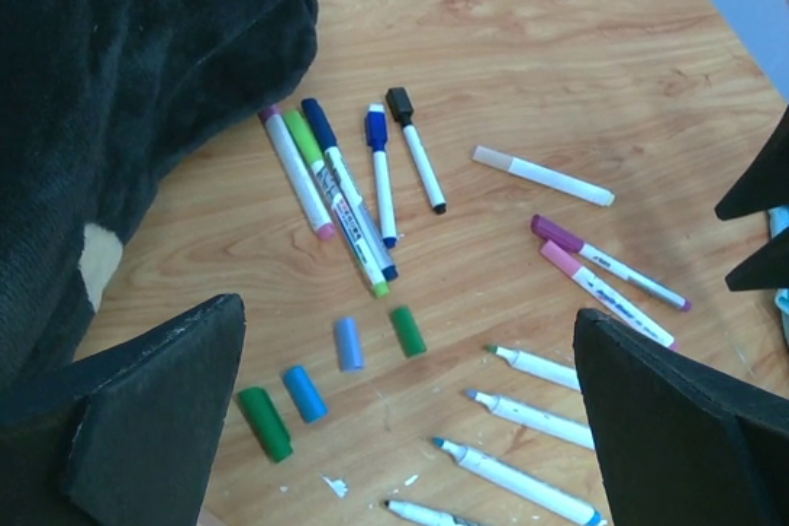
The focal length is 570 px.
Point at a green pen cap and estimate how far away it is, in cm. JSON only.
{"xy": [299, 129], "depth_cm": 38.4}
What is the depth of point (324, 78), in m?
0.421
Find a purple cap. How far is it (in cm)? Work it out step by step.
Position in the image: (543, 228)
Endpoints: (531, 221), (581, 249)
Span in the image = √((581 − 531)² + (249 − 221)²) = 57 px
Actual span ≈ 4.2 cm
Depth = focal length × actual span ÷ span in the image = 570 × 4.2 ÷ 57 = 42.0 cm
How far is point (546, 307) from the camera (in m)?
0.398
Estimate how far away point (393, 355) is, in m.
0.345
